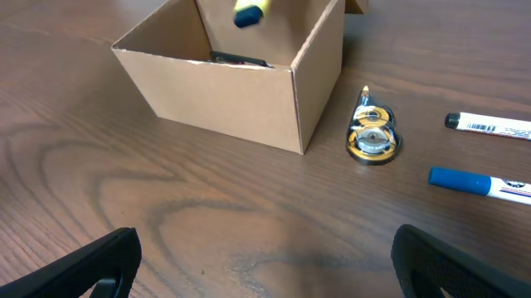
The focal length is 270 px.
[request] Compute the distance along the gripper's forward axis from the finger tips to the black cap @ (452, 118). (in m)
[reply] ~0.160 m
[request] In the direction the gripper is pointing, how far off is the blue-capped whiteboard marker @ (479, 185)? (in m)
[reply] ~0.100 m
[request] Do I correct left or right to get aligned with the blue-capped whiteboard marker @ (479, 185)?
[reply] right
